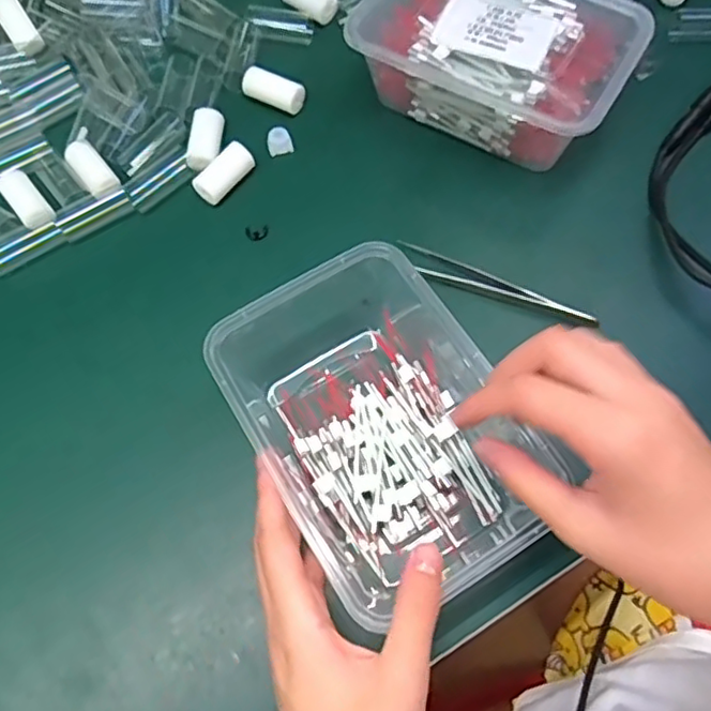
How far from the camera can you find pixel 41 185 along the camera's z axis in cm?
43.8

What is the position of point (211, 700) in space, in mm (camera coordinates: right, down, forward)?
(-70, 169, 321)

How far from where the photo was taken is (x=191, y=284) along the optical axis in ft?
1.390

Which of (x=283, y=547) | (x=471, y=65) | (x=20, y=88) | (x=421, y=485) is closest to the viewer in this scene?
(x=283, y=547)

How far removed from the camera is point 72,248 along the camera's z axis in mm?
432

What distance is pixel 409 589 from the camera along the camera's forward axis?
268 mm

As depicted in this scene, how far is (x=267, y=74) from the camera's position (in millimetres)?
462

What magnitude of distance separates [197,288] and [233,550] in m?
0.169

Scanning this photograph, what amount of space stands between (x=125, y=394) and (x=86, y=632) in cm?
13.4

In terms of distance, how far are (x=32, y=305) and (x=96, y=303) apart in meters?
0.042

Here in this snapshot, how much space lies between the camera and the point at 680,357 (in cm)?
42.4

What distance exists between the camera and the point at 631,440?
227 mm

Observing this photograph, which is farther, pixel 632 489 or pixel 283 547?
pixel 283 547

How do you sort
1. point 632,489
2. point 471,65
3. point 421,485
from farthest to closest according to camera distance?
point 471,65 > point 421,485 > point 632,489

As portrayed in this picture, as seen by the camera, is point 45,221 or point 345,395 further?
point 45,221

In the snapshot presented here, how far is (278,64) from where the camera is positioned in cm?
48.8

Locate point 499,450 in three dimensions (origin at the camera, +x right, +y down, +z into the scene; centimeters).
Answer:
(6.3, 4.1, 28.5)

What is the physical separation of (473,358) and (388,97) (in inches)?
9.10

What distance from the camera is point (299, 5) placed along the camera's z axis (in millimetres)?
501

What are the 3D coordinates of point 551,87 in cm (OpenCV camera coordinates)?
(12.1, -16.6, 40.5)

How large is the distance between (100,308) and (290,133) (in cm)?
17.8
